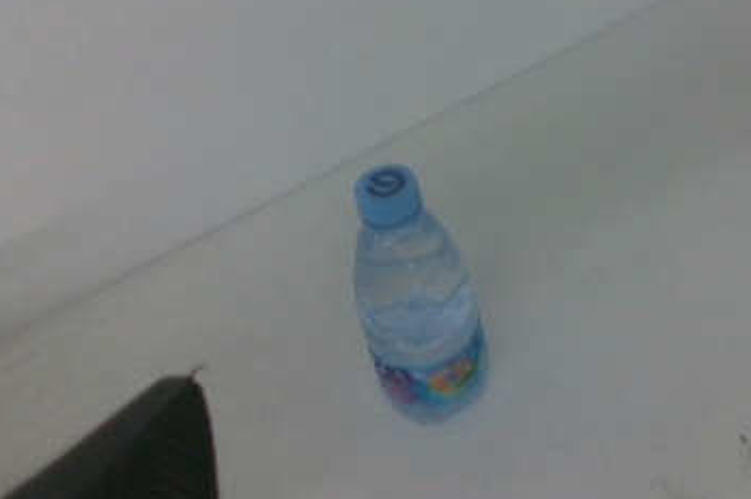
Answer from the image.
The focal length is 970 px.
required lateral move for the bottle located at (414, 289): left
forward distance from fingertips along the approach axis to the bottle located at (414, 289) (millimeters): 339
